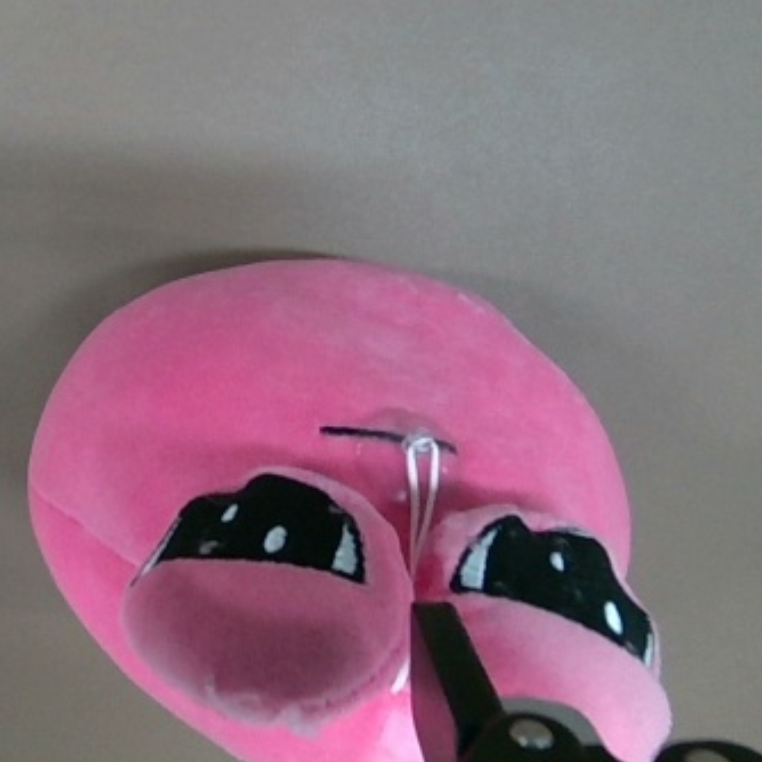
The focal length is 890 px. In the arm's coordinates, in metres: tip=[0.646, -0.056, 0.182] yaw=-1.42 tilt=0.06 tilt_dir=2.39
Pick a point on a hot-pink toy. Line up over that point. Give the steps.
Hot-pink toy: at (288, 450)
Where the gripper would land: (204, 600)
Gap right in the image ≈ 0.017 m
Gap up in the image ≈ 0.018 m
Image right, in the arm's axes = (cos(yaw), sin(yaw)) = (cos(-1.42), sin(-1.42)) = (0.150, -0.989)
Image up, in the arm's axes = (-sin(yaw), cos(yaw)) = (0.989, 0.150)
Move = gap right · image right + gap up · image up = 0.017 · (0.150, -0.989) + 0.018 · (0.989, 0.150) = (0.020, -0.014) m
New position = tip + move = (0.646, -0.056) + (0.020, -0.014) = (0.666, -0.070) m
Length of the move = √(0.020² + (-0.014)²) = 0.024 m
Lined up before the move (within 0.02 m)? 0.024 ≥ 0.02, so no
